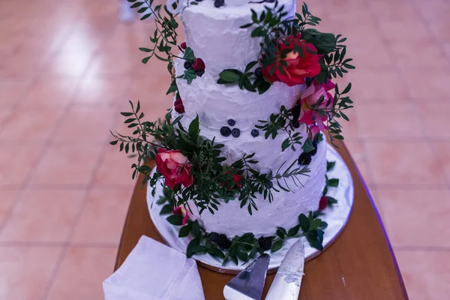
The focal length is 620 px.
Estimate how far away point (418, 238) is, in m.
1.45
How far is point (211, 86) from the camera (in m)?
0.92
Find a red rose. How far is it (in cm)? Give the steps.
Pixel: (294, 62)
Endpoints: (268, 79), (315, 48)
Size in pixels = sqrt((315 - 268)^2 + (79 - 48)^2) = 56 px
Physical size: about 7.8 cm
Distance = focal length * physical size / size in pixels = 620 * 7.8 / 56 = 86.4 cm
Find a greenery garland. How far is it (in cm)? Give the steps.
Pixel: (202, 164)
Endpoints: (112, 133), (290, 190)
Size in pixels = sqrt((290 - 112)^2 + (190 - 133)^2) = 187 px
Physical size: about 28.9 cm
Distance = focal length * physical size / size in pixels = 620 * 28.9 / 187 = 95.8 cm
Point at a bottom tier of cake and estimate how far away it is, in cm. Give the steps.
Pixel: (267, 209)
Endpoints: (208, 232), (324, 181)
Size in pixels = sqrt((324 - 208)^2 + (232 - 181)^2) = 127 px
Physical size: about 21.4 cm
Distance = focal length * physical size / size in pixels = 620 * 21.4 / 127 = 104.5 cm
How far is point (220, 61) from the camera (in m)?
0.89
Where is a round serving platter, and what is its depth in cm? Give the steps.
Pixel: (277, 256)
Endpoints: (166, 243), (352, 204)
Size in pixels = sqrt((352 - 166)^2 + (243 - 204)^2) = 190 px
Physical size: about 34.3 cm
Distance = focal length * physical size / size in pixels = 620 * 34.3 / 190 = 111.9 cm
